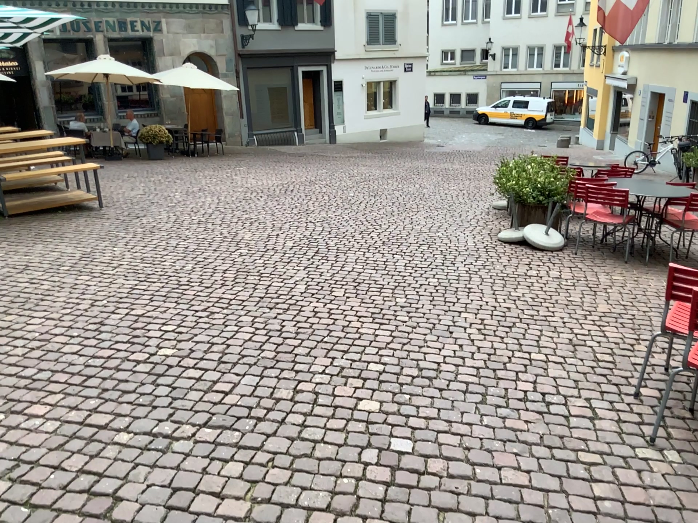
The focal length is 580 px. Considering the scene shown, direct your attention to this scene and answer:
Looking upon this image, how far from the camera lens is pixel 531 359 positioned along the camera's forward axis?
354 cm

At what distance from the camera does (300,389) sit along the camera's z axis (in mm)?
3080

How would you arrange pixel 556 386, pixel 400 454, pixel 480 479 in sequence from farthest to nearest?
pixel 556 386 > pixel 400 454 > pixel 480 479

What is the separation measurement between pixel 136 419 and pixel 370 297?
7.76ft

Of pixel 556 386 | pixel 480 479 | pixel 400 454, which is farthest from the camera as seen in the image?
pixel 556 386

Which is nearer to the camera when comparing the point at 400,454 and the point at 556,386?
the point at 400,454

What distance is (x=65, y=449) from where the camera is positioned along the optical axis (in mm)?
2494

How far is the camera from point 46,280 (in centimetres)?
492

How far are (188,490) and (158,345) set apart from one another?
150cm

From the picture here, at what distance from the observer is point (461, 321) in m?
4.18

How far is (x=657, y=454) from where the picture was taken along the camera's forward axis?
2.54 m

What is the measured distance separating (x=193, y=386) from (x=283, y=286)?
6.44 ft

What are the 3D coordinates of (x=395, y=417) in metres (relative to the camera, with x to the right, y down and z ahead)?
(0.26, 0.76, 2.82)

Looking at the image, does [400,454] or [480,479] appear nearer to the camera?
[480,479]

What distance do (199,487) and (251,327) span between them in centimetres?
177

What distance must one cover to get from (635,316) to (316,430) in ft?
9.83

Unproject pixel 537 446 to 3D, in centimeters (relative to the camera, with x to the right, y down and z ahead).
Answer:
(87, 83, 258)

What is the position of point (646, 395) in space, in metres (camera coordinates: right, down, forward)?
(1.63, 0.72, 3.11)

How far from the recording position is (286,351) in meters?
3.56

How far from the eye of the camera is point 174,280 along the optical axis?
5.00m

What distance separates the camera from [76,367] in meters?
3.27

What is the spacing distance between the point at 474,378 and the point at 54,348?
2512mm
